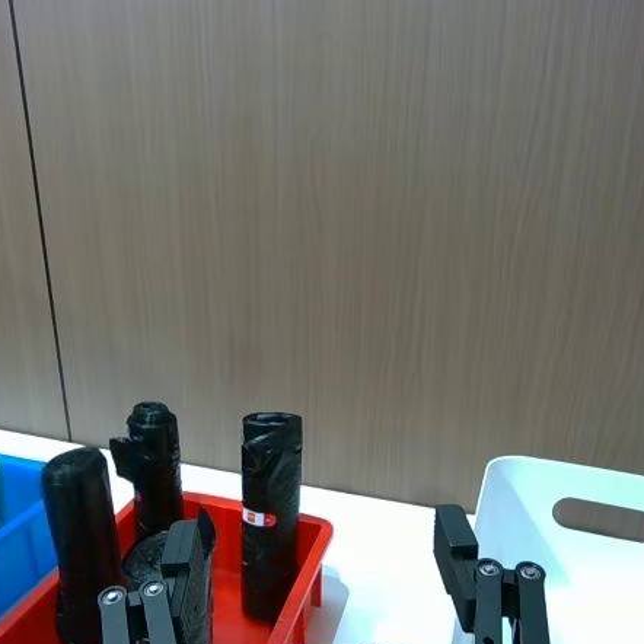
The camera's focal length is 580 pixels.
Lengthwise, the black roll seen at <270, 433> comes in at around 6.5 inches.
